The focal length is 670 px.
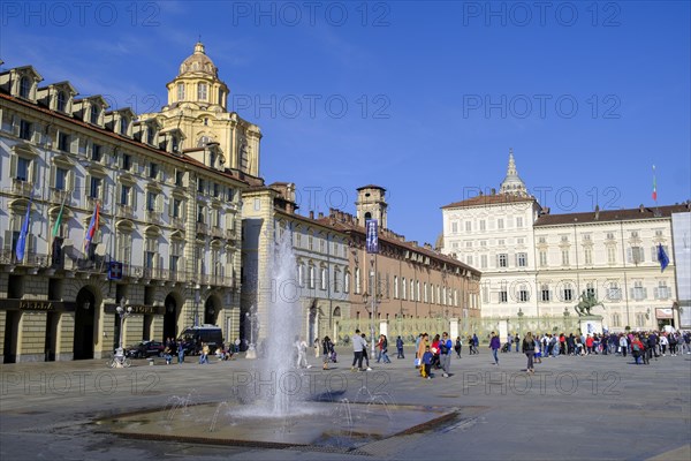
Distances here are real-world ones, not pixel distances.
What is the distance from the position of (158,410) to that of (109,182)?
31421 millimetres

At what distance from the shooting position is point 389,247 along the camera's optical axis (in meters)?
78.8

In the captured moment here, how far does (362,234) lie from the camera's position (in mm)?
75938

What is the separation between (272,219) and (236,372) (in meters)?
32.4

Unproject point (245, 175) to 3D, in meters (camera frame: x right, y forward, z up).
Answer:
(-10.50, 71.06, 5.76)

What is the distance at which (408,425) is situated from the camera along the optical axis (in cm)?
1153

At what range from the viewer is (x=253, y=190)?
59000 millimetres

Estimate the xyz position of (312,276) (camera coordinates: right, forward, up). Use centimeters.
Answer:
(-313, 6431, -434)

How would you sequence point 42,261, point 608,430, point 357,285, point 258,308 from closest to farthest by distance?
point 608,430 → point 42,261 → point 258,308 → point 357,285

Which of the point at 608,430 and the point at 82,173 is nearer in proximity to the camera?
the point at 608,430

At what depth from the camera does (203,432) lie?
35.2ft

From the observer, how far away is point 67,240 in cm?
3897

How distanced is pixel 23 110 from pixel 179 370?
1724 cm

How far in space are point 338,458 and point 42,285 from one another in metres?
33.5

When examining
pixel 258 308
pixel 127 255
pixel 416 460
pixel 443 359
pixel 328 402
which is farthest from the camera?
pixel 258 308

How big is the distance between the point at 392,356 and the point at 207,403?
1264 inches

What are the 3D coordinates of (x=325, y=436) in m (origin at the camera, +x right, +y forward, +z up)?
(-0.31, 10.49, -3.20)

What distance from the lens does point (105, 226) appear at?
4206 centimetres

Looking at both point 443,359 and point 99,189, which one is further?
point 99,189

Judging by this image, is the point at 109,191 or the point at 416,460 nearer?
the point at 416,460

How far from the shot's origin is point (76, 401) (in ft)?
53.2

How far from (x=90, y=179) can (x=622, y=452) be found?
3778 cm

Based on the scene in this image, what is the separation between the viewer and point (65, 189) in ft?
129
